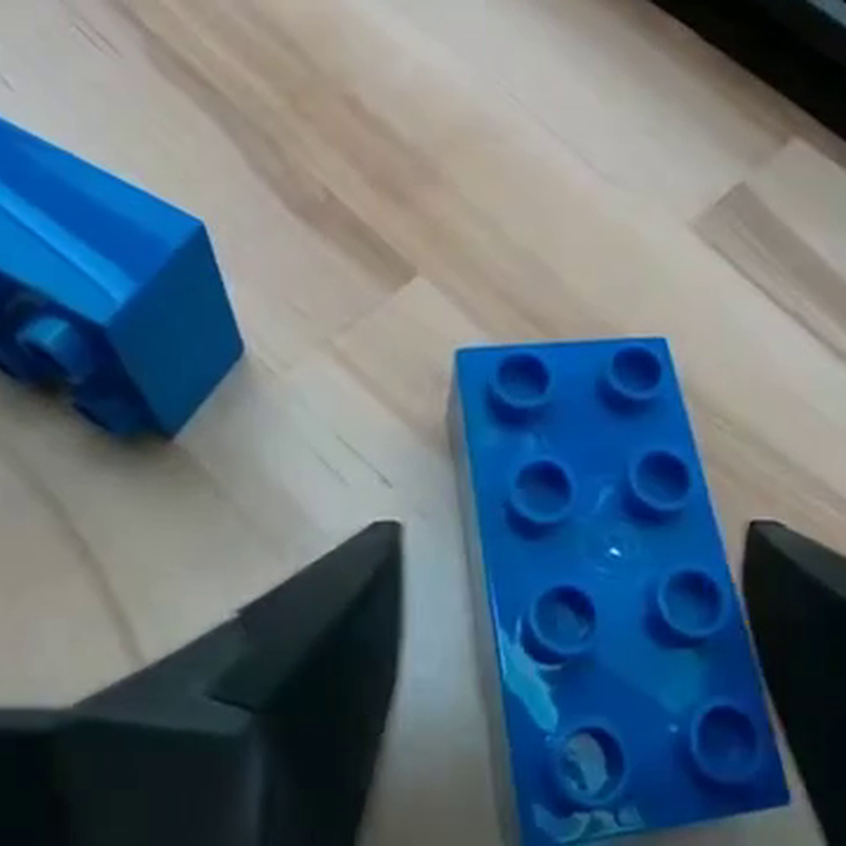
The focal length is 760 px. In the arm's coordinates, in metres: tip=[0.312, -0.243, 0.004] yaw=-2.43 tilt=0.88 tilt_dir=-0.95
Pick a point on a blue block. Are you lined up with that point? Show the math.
Blue block: at (24, 254)
Going straight down, the gripper lands at: (569, 557)
Offset right in the picture ≈ -0.071 m
Offset up in the picture ≈ 0.026 m
Picture right, in the arm's axes = (cos(yaw), sin(yaw)) = (cos(-2.43), sin(-2.43)) = (-0.757, -0.653)
Picture up, in the arm's axes = (-sin(yaw), cos(yaw)) = (0.653, -0.757)
Move = offset right · picture right + offset up · picture up = -0.071 · (-0.757, -0.653) + 0.026 · (0.653, -0.757) = (0.071, 0.027) m
Goal = tip + move = (0.312, -0.243) + (0.071, 0.027) = (0.383, -0.216) m
Length of the move = √(0.071² + 0.027²) = 0.076 m
Lined up (within 0.02 m)? 0.076 ≥ 0.02, so no
